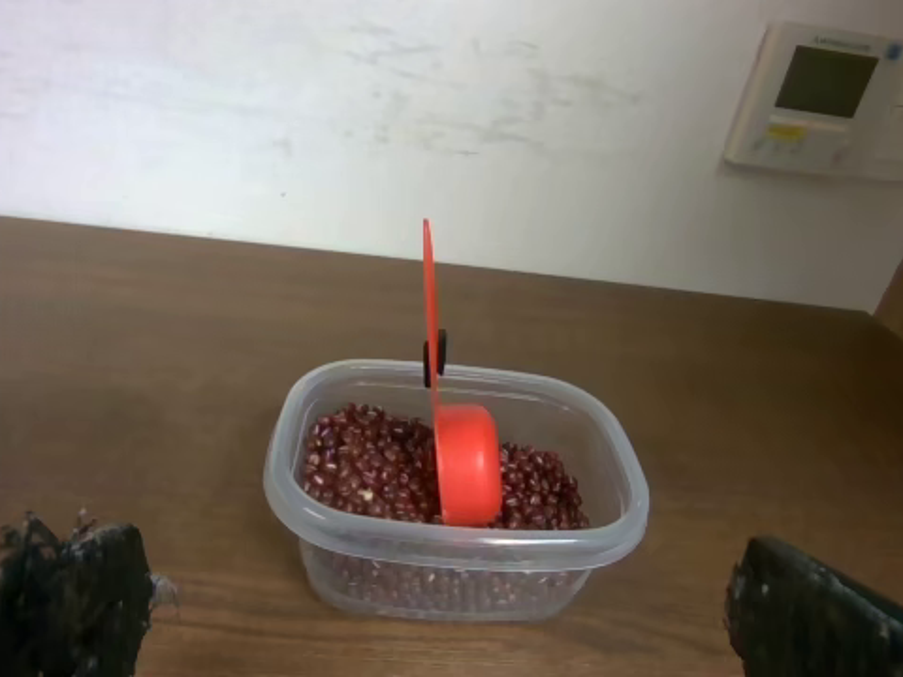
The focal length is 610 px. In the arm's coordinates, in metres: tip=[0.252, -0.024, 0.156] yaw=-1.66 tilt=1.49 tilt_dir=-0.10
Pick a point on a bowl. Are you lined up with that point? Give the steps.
Bowl: at (405, 570)
Where the gripper would land if lowered straight down: below the image
Error right in the image ≈ -0.002 m
Error up in the image ≈ 0.101 m
Image right, in the arm's axes = (cos(yaw), sin(yaw)) = (cos(-1.66), sin(-1.66)) = (-0.089, -0.996)
Image up, in the arm's axes = (-sin(yaw), cos(yaw)) = (0.996, -0.089)
Move = error right * image right + error up * image up = -0.002 * (-0.089, -0.996) + 0.101 * (0.996, -0.089) = (0.101, -0.007) m
New position = tip + move = (0.252, -0.024) + (0.101, -0.007) = (0.353, -0.031) m
Length of the move = sqrt(0.101^2 + (-0.007)^2) = 0.101 m
Lined up (within 0.02 m)? 0.101 >= 0.02, so no
